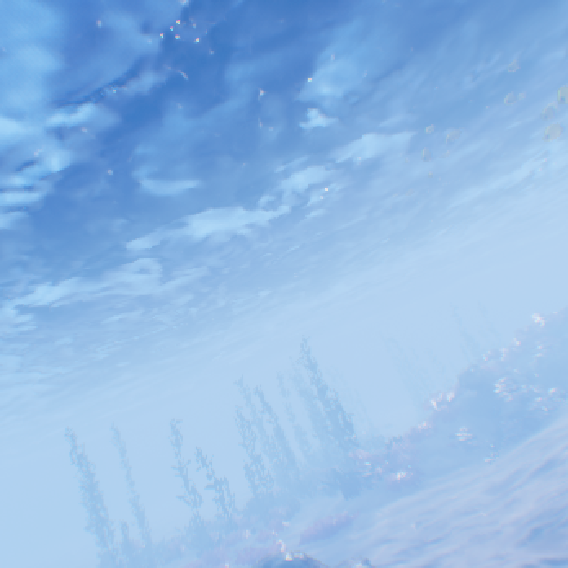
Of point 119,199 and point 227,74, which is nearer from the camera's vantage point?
point 227,74

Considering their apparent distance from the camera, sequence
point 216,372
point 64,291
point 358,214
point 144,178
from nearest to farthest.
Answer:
point 144,178 → point 64,291 → point 358,214 → point 216,372

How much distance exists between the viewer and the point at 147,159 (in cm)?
1366

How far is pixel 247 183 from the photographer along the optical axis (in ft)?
58.6

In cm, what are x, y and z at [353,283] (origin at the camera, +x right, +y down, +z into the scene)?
(578, -17, 4674)

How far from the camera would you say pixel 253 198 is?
761 inches

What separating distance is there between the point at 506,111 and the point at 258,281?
52.8 ft

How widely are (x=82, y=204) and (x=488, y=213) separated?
33.9 meters

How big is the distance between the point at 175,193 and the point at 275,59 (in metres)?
5.82

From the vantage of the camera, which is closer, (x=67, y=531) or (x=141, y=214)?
(x=141, y=214)

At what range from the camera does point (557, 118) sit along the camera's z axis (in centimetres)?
2546

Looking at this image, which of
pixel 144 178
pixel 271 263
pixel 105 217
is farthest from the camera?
pixel 271 263

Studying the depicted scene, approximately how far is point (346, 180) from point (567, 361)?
60.1 feet

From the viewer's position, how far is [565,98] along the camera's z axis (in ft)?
51.6

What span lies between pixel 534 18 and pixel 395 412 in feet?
171

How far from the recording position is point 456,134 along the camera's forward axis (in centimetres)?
2074

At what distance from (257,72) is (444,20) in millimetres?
5175

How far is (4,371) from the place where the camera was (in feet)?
91.0

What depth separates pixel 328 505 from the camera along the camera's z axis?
2692 cm

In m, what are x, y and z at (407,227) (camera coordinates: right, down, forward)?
(7.66, -3.68, 34.49)

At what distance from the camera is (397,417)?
5666 centimetres

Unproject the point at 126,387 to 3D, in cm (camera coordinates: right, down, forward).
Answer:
(-1631, 1052, 5224)

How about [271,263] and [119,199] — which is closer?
[119,199]
